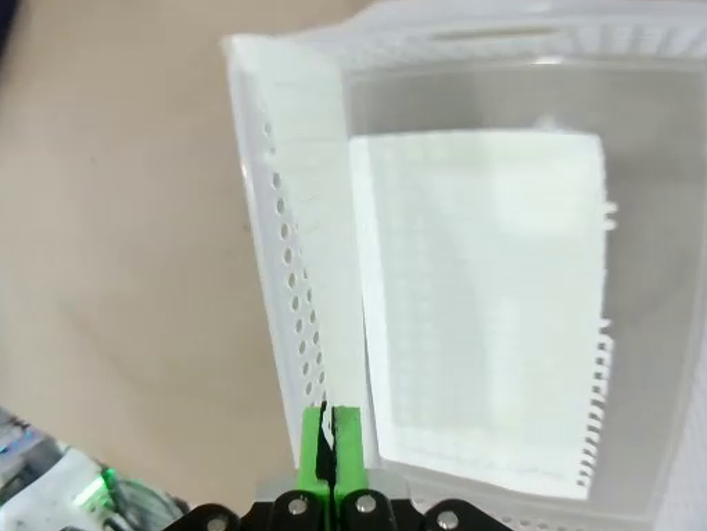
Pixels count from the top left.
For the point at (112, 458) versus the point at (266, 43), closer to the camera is the point at (266, 43).
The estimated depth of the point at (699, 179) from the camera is 189 millimeters.
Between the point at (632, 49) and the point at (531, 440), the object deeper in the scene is the point at (531, 440).
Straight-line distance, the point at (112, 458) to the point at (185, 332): 287 millimeters.
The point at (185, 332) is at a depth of 383 millimeters.
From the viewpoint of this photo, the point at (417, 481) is 316 millimeters away.
